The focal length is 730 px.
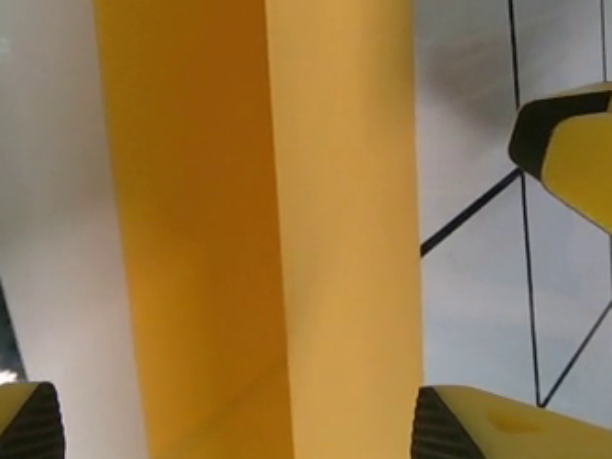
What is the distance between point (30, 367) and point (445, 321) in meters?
0.144

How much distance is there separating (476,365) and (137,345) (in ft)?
0.492

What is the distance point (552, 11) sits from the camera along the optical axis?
276 mm

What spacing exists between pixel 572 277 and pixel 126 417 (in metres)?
0.241

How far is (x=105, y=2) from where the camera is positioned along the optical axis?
0.115 metres

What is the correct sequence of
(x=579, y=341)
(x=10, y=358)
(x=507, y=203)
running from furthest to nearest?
1. (x=579, y=341)
2. (x=507, y=203)
3. (x=10, y=358)

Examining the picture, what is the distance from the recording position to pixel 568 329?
1.064ft

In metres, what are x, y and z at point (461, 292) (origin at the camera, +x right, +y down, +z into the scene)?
(0.048, 0.019, 0.237)

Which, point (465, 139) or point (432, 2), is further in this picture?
point (465, 139)

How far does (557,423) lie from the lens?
0.275 feet

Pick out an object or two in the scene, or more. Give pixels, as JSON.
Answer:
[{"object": "orange paper", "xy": [231, 74]}]

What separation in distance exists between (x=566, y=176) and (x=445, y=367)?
9.8cm

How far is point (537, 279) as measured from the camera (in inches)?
11.37

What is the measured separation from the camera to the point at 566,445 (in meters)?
0.079

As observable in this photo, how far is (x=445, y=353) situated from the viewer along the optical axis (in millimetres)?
231

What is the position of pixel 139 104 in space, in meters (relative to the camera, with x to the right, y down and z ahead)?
(-0.029, -0.022, 0.124)

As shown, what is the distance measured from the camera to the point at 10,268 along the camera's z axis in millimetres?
107

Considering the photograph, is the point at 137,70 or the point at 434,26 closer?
the point at 137,70
